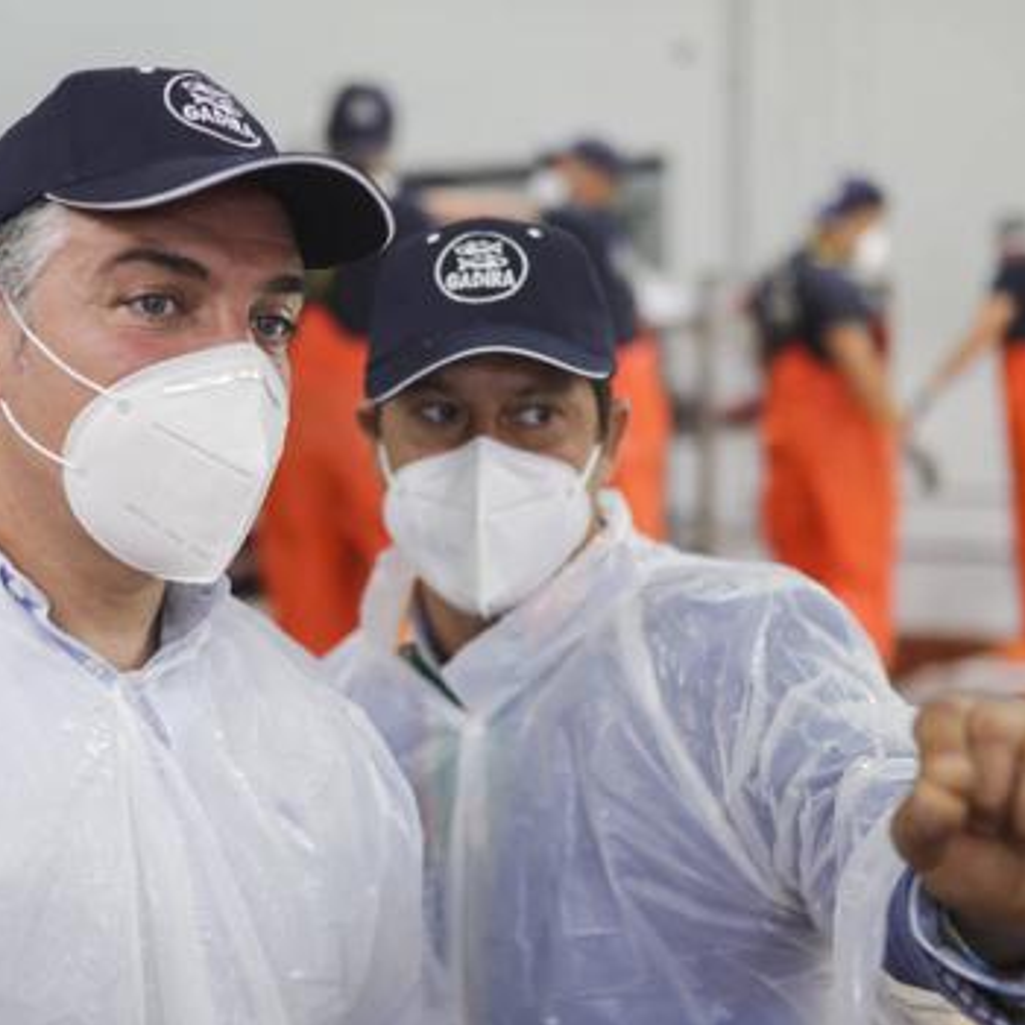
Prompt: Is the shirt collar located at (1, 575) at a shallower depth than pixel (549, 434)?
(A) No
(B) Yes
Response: (B)

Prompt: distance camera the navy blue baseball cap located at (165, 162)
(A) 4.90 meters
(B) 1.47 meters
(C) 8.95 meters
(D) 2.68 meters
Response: (B)

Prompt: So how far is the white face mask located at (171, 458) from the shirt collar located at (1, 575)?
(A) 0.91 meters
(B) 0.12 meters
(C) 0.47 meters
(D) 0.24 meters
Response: (B)

